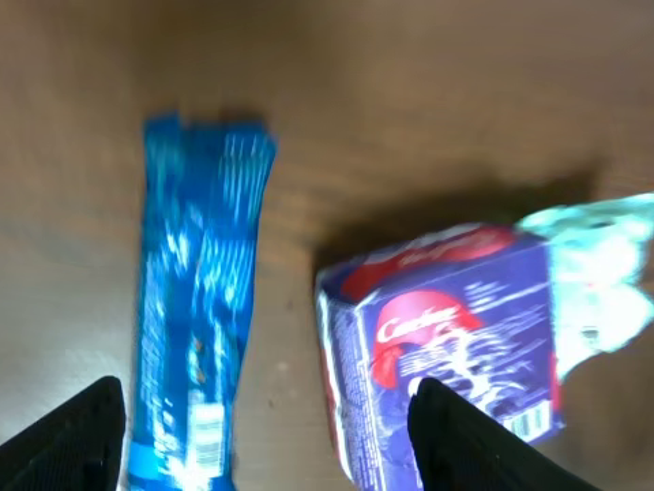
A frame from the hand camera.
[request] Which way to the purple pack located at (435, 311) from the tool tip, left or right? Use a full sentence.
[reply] For alignment with the purple pack located at (435, 311), the direction of travel is right.
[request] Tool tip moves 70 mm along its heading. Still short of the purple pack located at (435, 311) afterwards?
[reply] Yes.
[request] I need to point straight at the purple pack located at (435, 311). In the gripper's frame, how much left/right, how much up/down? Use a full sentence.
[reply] The alignment correction needed for the purple pack located at (435, 311) in the gripper's frame is 79 mm to the right and 44 mm down.
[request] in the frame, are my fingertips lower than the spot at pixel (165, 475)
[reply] No.
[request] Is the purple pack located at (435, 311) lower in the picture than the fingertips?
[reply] No.
